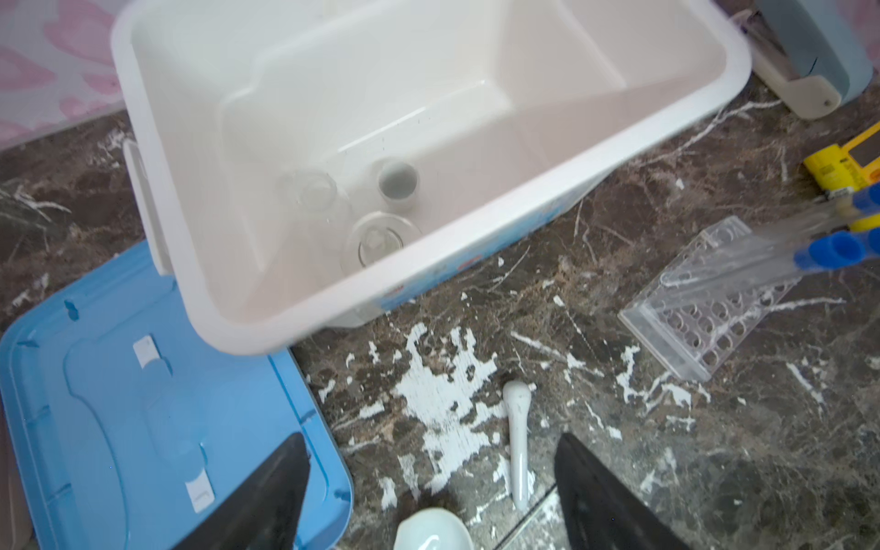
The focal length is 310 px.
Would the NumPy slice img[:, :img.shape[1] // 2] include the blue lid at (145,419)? yes
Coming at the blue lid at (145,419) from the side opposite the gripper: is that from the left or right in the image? left
